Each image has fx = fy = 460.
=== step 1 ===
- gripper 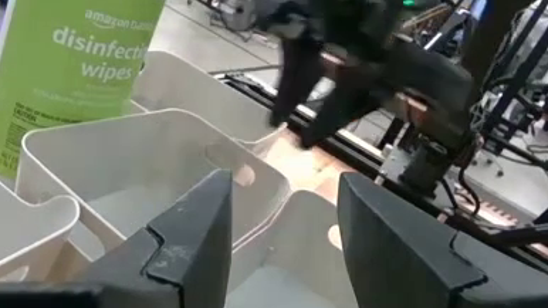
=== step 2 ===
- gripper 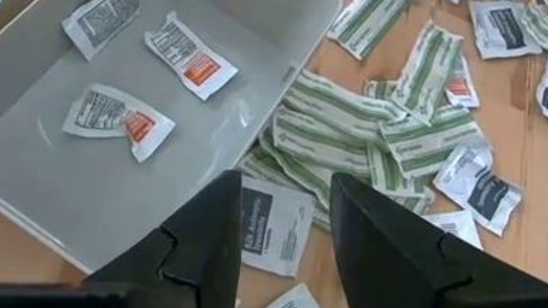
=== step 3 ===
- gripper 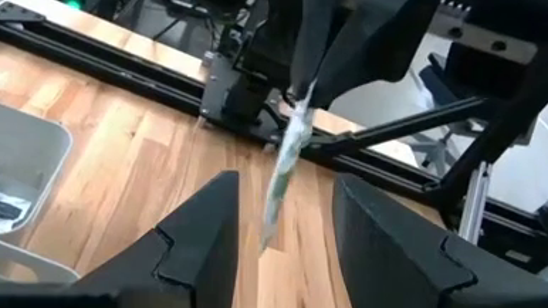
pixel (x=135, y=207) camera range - 49.1 cm
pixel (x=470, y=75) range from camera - 23.8 cm
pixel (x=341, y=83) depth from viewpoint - 18.0 cm
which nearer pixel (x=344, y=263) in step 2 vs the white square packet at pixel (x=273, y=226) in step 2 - Pixel (x=344, y=263) in step 2
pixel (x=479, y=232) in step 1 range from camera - 73.4 cm
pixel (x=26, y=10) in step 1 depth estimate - 29.3 cm
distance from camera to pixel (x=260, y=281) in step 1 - 39.7 cm
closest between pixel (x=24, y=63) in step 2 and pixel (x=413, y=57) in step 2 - Pixel (x=24, y=63) in step 2
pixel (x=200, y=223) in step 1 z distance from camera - 7.8 cm
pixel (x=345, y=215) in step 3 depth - 9.7 cm
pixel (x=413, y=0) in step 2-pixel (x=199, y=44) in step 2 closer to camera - Pixel (x=199, y=44) in step 2
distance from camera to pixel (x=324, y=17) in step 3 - 18.4 cm
